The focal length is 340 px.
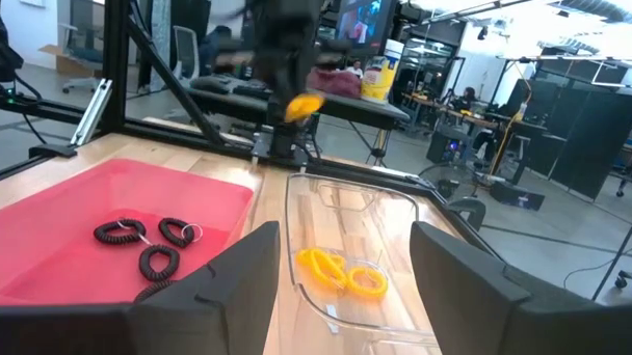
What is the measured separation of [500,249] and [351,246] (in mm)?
2791

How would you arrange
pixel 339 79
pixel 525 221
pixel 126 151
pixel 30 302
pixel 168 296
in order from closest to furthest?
pixel 168 296 → pixel 30 302 → pixel 126 151 → pixel 339 79 → pixel 525 221

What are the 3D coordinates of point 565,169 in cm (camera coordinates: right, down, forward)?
(333.3, -10.3, 442.0)

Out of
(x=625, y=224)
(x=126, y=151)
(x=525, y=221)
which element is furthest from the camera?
(x=625, y=224)

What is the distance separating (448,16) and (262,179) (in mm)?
5191

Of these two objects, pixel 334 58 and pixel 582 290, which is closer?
pixel 334 58

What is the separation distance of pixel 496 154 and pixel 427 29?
210.3cm

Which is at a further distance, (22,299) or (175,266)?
(175,266)

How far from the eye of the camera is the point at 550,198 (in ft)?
15.015

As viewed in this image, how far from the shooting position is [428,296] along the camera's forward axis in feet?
0.303

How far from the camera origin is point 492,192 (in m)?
4.078

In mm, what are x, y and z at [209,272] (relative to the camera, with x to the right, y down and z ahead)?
(-22, 20, 70)

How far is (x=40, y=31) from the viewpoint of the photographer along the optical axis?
405.2cm

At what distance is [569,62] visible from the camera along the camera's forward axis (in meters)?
4.427

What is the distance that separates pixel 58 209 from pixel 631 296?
3573 millimetres

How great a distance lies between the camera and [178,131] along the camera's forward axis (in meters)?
0.774

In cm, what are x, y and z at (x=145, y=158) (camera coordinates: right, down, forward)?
(-31.9, -3.6, 63.0)

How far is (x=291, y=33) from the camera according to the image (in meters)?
0.410

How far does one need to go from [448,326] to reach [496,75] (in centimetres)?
552.8

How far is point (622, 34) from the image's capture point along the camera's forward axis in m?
4.199

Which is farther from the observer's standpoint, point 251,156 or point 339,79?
point 339,79

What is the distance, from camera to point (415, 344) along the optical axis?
1.131 ft

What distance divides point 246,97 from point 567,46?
5211mm
